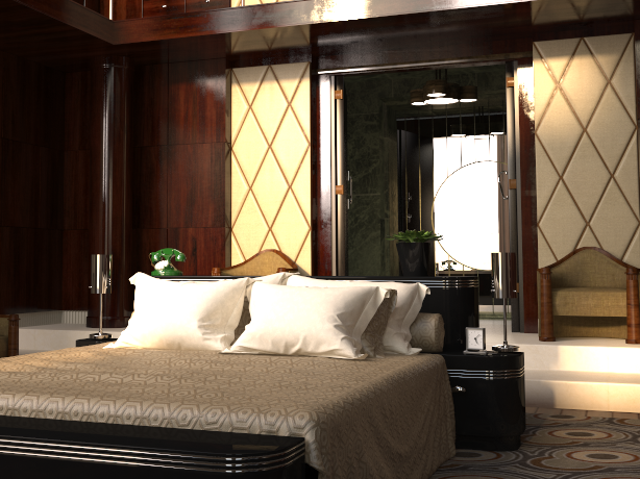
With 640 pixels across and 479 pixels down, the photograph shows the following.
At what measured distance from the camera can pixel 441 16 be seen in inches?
219

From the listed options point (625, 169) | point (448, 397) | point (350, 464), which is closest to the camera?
point (350, 464)

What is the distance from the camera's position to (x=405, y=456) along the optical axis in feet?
9.34

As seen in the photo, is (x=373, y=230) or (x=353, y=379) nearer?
(x=353, y=379)

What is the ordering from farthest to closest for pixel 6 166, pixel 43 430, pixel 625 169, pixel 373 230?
1. pixel 373 230
2. pixel 6 166
3. pixel 625 169
4. pixel 43 430

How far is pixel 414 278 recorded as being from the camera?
3.94 meters

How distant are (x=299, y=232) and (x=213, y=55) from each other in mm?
1401

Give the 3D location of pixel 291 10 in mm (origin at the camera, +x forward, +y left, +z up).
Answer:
(5723, 178, 1430)

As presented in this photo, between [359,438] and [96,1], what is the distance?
5.56m

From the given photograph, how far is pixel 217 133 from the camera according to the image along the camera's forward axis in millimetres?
6557

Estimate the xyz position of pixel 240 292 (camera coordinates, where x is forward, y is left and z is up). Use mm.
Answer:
(3542, 306, -201)

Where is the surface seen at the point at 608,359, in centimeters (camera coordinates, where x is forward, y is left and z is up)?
(514, -153, -64)

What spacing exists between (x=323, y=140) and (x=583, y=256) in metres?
1.92

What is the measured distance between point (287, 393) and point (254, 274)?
3.99 m

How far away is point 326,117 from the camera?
6.55 meters

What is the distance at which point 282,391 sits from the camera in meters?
2.42

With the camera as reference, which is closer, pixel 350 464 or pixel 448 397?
pixel 350 464

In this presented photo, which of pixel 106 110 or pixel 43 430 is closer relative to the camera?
pixel 43 430

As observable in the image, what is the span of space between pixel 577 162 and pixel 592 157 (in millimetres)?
91

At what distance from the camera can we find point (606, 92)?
5.88 metres

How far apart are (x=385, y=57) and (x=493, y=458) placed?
361 centimetres

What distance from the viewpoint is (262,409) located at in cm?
214

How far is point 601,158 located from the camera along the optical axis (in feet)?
19.3
